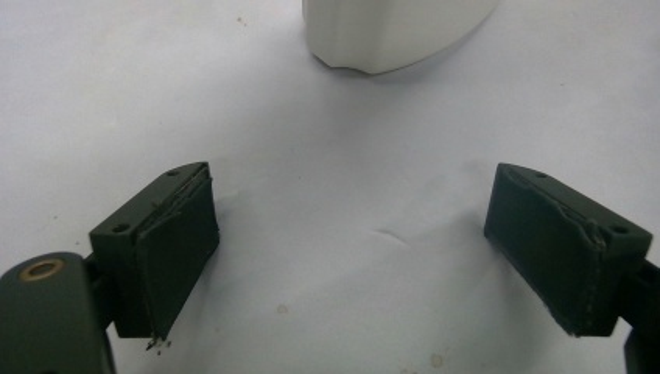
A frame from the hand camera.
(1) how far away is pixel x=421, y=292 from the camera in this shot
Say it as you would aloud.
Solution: ten centimetres
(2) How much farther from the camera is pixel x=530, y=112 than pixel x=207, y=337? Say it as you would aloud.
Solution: three centimetres
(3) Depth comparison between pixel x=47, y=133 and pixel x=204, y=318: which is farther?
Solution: pixel x=47, y=133
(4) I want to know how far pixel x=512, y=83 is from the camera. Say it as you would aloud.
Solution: thirteen centimetres
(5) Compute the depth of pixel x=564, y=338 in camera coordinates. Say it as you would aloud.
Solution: nine centimetres
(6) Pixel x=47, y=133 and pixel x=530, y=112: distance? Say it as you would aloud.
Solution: seventeen centimetres
